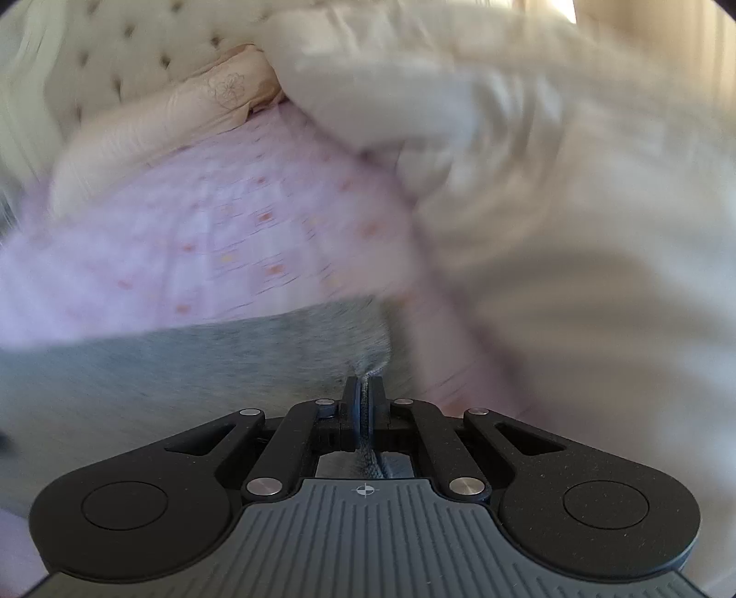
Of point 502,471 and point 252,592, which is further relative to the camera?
point 502,471

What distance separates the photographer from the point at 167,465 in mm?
57

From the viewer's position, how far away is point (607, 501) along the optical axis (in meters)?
0.045

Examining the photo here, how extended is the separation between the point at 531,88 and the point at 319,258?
252 millimetres

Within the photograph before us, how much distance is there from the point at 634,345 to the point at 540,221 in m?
0.074

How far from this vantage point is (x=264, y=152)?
40.1 centimetres

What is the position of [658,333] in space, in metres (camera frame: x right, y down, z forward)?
(0.107, 0.009, 0.092)

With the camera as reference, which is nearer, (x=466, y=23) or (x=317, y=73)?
(x=317, y=73)

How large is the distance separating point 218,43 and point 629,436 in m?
1.083

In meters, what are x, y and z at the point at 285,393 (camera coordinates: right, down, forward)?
(-0.038, 0.038, 0.149)

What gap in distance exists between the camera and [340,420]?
9.4 centimetres

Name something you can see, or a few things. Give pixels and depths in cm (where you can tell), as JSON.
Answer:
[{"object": "pants", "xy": [183, 363]}, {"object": "cream duvet", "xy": [574, 207], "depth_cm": 13.2}, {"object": "pink sheet", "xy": [207, 239], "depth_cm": 29.1}]

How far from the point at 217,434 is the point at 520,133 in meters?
0.284

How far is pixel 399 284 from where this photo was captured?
22.3 cm

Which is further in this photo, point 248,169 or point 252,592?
point 248,169

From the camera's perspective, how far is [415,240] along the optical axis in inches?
9.76

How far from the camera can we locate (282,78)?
0.465m

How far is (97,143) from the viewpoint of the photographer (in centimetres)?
46.1
